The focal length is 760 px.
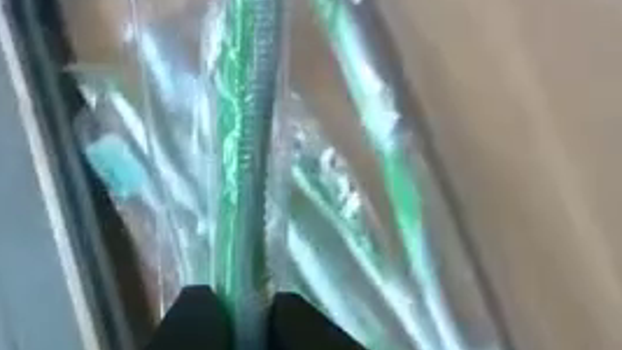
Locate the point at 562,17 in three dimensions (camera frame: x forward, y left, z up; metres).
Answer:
(0.274, -0.083, 0.053)

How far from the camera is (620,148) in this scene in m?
0.265

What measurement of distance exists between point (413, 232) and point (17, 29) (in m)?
0.213

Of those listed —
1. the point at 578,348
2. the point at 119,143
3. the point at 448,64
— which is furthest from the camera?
the point at 119,143

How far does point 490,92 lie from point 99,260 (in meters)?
0.176

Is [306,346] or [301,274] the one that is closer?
[306,346]

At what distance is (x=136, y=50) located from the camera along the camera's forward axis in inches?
12.89

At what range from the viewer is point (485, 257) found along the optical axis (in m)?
0.278

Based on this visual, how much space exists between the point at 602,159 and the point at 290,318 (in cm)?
19.9

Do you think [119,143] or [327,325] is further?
[119,143]

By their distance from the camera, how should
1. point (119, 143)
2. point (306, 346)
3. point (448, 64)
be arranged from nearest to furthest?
point (306, 346) < point (448, 64) < point (119, 143)

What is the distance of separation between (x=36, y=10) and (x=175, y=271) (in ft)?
0.481

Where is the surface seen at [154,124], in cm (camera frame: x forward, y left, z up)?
(31.8, 6.7, 2.1)

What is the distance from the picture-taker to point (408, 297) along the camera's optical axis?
27.1 cm

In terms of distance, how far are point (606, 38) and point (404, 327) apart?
0.384ft

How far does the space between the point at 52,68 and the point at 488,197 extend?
20.3 centimetres

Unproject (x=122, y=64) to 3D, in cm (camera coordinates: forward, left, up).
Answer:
(33.0, 8.5, 5.0)

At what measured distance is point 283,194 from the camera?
0.969 feet

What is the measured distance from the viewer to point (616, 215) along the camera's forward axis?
0.869 ft

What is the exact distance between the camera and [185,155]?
0.314 metres

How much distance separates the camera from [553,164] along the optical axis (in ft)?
0.896

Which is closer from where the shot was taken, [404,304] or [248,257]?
[248,257]

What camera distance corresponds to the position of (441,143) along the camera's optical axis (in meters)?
0.287
